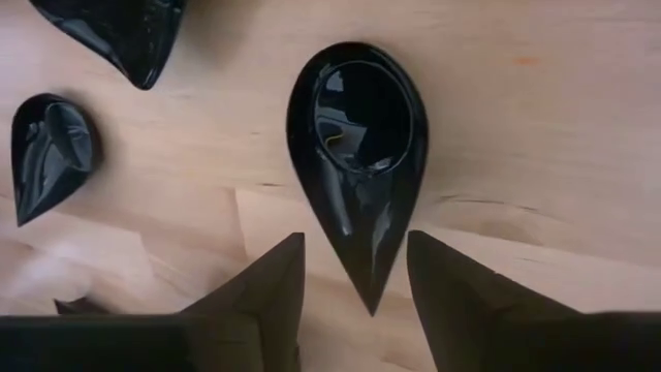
**Along the gripper's pointing direction, would the teardrop plate at (355, 134) lie beyond a 2 in advance?**
no

**Looking at the wrist camera feed, what's the up/down separation between the teardrop plate at (355, 134) and the gripper's pointing line?**
The up/down move of the end effector in its own frame that lines it up with the teardrop plate at (355, 134) is 1.3 in up.

